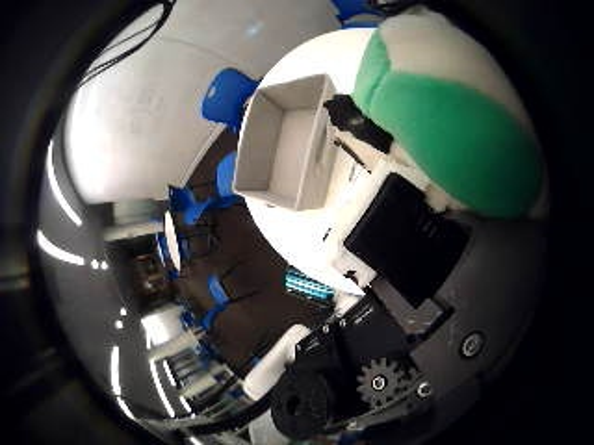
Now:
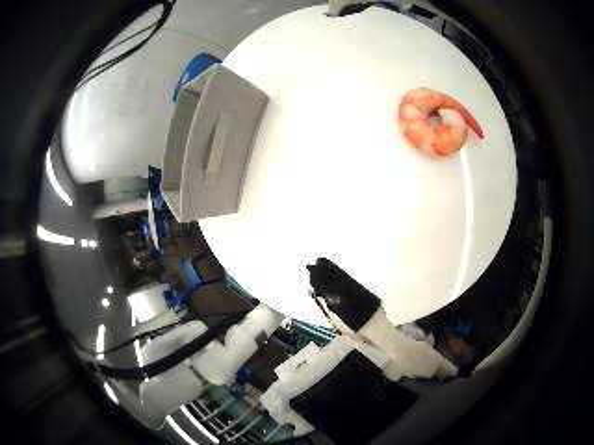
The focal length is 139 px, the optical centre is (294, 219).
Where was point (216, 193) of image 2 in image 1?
[317, 186]
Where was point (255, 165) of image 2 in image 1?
[342, 164]
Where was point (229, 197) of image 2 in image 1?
[322, 191]
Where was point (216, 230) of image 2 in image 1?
[288, 231]
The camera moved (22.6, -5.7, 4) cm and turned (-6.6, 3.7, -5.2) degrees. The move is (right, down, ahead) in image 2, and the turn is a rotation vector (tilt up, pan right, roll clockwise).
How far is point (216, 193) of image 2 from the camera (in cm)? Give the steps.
Same point in image 1: (317, 186)
Lens distortion: too large to triangulate
Depth ≈ 29.2 cm
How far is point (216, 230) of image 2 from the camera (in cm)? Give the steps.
Same point in image 1: (288, 231)
Lens distortion: too large to triangulate
Depth ≈ 45.6 cm
